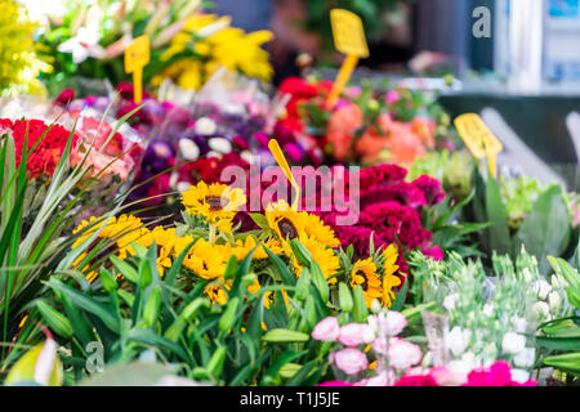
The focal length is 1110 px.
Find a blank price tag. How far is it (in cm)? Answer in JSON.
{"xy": [348, 46], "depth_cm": 241.4}
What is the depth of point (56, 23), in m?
2.449
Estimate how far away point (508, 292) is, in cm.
122.1
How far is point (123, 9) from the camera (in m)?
2.551
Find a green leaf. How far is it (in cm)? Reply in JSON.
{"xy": [545, 227], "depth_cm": 175.8}
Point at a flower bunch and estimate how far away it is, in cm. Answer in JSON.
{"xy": [361, 122], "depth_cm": 262.5}
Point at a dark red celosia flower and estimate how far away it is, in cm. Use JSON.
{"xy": [396, 224], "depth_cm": 156.5}
